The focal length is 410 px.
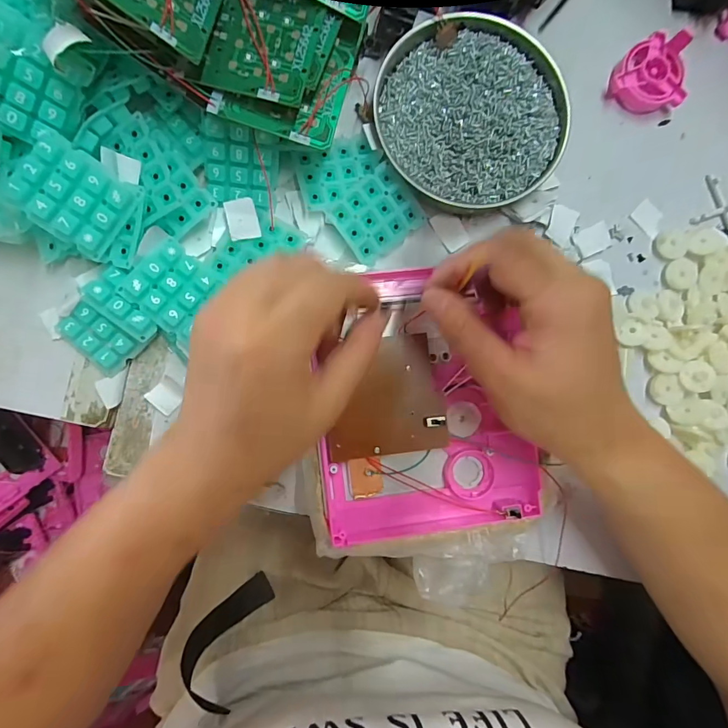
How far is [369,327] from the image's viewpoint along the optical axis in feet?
0.675

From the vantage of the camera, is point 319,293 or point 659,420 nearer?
point 319,293

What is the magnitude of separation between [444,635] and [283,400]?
0.272 metres

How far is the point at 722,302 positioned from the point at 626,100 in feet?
0.555

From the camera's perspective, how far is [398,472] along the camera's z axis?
263 millimetres

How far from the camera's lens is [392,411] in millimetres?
257

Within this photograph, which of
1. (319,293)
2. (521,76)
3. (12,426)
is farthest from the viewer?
(12,426)

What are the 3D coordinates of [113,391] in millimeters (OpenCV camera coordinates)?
(-166, 18, 270)

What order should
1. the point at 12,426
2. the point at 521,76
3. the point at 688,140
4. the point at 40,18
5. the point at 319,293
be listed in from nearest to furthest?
the point at 319,293 → the point at 40,18 → the point at 521,76 → the point at 688,140 → the point at 12,426

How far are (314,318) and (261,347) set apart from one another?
26 mm

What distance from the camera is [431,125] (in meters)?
0.305

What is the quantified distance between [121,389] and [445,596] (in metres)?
0.250

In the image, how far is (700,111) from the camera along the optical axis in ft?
1.066

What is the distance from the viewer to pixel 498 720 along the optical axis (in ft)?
0.721

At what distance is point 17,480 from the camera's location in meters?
0.505

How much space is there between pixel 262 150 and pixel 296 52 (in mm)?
58

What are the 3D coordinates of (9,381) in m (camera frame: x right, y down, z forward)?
(-0.236, 0.011, 0.270)

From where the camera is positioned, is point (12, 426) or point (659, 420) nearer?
point (659, 420)

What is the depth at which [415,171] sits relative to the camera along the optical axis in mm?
299

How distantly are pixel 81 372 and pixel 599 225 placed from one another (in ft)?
1.264

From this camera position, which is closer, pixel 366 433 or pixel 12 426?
pixel 366 433

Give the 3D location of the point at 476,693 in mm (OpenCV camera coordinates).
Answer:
(67, 198, 252)

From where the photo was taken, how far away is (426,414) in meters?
0.258
